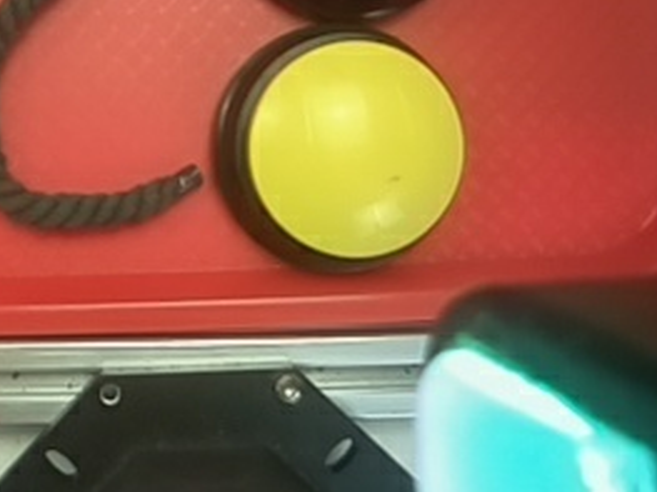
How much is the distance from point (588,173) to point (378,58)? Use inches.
4.0 in

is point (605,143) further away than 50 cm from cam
No

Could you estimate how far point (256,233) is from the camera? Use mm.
287 mm

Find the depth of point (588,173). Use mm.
327 mm

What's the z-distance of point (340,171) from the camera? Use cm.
26.7 cm

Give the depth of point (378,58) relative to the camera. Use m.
0.268 m

